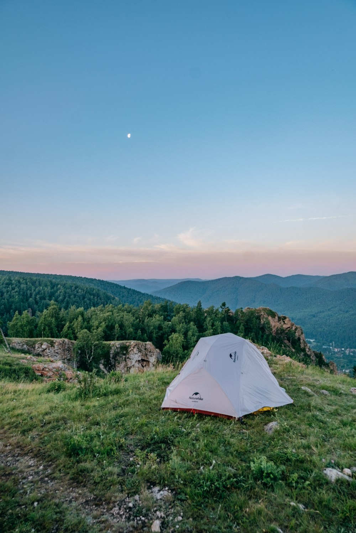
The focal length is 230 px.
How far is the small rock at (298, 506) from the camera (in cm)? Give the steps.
Edge pixels: (290, 502), (306, 509)
True span ~ 28.0 cm
Apparent span = sqrt((306 - 290)**2 + (509 - 502)**2) = 17 px
Depth = focal length * true span / apparent span = 230 * 28.0 / 17 = 378.8 cm
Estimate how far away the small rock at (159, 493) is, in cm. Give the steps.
Edge pixels: (151, 492), (171, 495)
True span ~ 35.2 cm
Apparent span = sqrt((171 - 151)**2 + (495 - 492)**2) = 20 px
Depth = focal length * true span / apparent span = 230 * 35.2 / 20 = 404.8 cm
